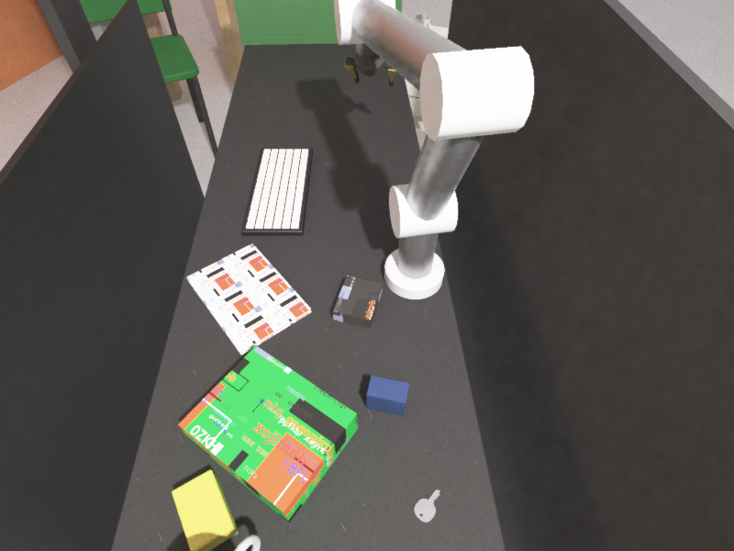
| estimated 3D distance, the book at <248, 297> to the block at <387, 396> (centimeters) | 33.6 |
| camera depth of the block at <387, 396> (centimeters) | 69.8 |
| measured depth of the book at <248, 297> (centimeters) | 86.5 |
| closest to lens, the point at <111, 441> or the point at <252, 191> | point at <252, 191> |
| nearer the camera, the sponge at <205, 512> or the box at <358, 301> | sponge |
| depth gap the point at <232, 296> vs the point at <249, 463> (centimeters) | 24.5 |
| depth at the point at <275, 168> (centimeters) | 110.7 |
